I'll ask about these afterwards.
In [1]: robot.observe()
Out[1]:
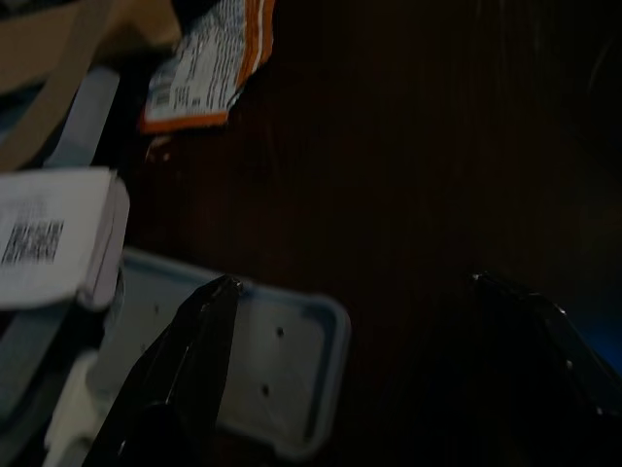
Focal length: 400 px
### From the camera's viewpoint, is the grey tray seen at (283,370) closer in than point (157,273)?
yes

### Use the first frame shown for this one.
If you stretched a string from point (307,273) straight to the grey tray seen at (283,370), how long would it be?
3.2 cm

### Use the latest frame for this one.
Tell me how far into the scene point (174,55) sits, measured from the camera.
19.4 cm

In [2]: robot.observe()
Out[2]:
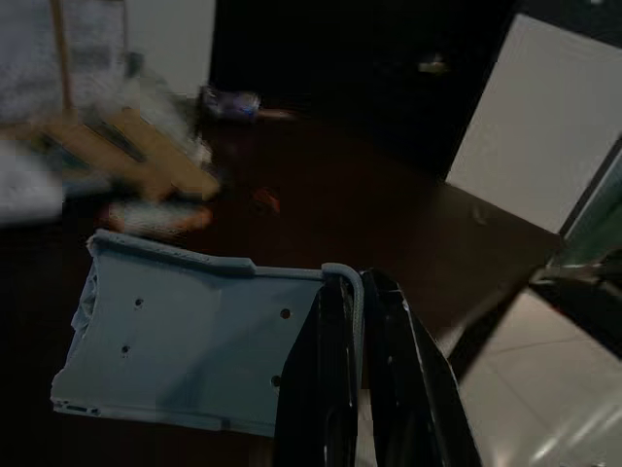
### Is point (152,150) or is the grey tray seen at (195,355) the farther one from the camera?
point (152,150)

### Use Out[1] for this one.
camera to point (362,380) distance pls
11.6 cm

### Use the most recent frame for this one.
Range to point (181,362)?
11.4 cm

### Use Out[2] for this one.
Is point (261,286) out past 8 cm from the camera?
yes

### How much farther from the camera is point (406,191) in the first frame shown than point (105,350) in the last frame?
2.1 cm

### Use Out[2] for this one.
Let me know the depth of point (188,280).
12.6 cm

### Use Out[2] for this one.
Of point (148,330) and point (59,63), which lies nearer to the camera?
point (148,330)

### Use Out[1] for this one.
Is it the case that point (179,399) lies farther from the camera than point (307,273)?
no

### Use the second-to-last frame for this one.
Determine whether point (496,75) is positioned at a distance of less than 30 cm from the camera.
yes

